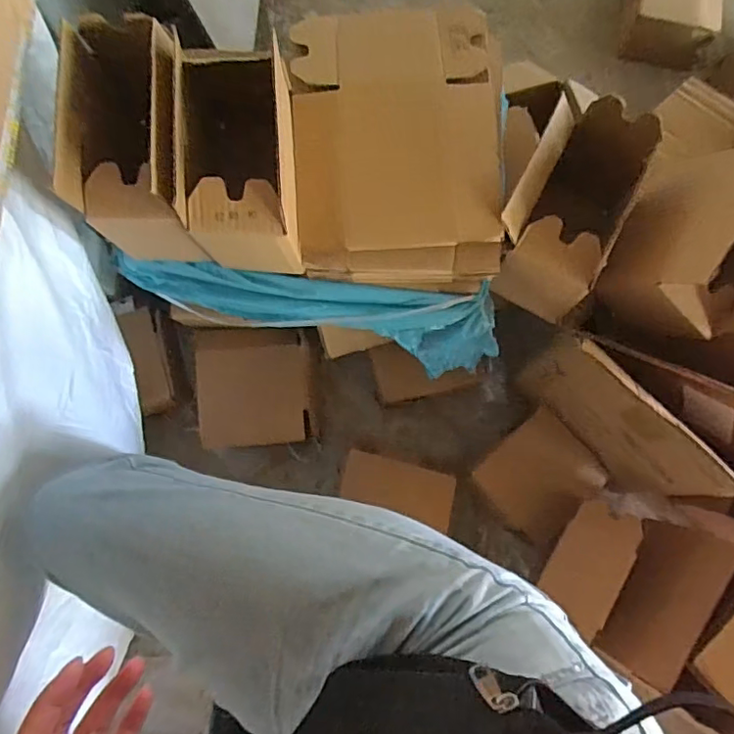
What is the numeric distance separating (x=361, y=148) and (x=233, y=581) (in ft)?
1.360

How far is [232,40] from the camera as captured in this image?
3.517 feet

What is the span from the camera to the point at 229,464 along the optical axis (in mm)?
998

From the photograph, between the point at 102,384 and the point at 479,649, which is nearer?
the point at 479,649

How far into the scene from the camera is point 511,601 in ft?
1.347

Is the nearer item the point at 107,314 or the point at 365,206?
the point at 365,206

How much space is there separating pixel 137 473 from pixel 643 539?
0.669 m

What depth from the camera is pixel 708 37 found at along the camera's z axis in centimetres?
110.2

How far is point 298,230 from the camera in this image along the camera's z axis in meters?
0.576

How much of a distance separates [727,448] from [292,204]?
596 millimetres

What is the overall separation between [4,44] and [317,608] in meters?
0.424

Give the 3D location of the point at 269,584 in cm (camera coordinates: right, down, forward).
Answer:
(-7.5, 16.7, 42.8)

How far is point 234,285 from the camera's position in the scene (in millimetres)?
642

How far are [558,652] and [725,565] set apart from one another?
0.498 metres

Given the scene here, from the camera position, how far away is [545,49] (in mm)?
1223

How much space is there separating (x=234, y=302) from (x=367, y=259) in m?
0.186

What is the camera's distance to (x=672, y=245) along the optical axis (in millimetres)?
550

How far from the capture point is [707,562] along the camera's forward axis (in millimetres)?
746

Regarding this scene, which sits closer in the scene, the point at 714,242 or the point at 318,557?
the point at 318,557

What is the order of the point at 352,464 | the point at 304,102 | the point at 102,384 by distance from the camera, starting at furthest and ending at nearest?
the point at 352,464 > the point at 102,384 > the point at 304,102

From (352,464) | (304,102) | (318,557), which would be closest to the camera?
(318,557)

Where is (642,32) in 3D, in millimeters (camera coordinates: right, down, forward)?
(559, -679, 1132)

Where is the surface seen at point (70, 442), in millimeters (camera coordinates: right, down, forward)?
(-334, 86, 629)
